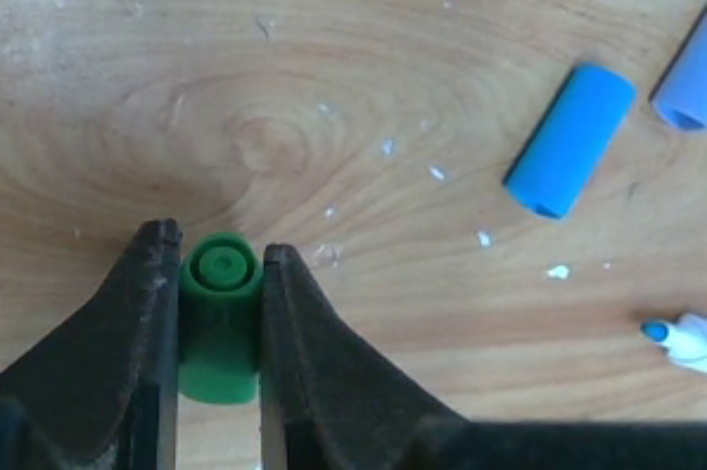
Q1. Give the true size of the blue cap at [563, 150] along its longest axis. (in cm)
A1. 3 centimetres end to end.

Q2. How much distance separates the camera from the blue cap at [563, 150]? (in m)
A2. It's 0.18 metres away.

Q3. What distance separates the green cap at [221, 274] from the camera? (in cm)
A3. 13 centimetres or so.

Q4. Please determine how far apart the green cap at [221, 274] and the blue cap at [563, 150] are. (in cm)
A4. Straight line: 9 centimetres.

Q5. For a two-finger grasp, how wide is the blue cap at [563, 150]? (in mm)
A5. The blue cap at [563, 150]: about 13 millimetres.

